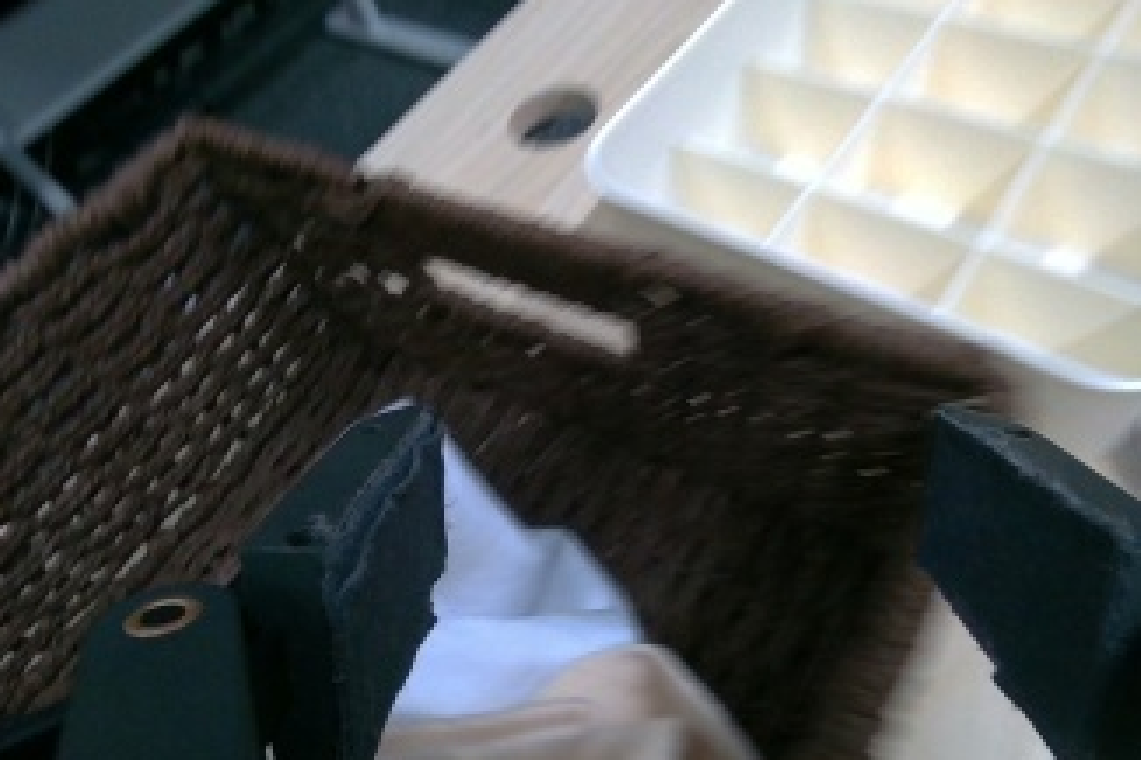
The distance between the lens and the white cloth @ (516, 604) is 24.7 cm.
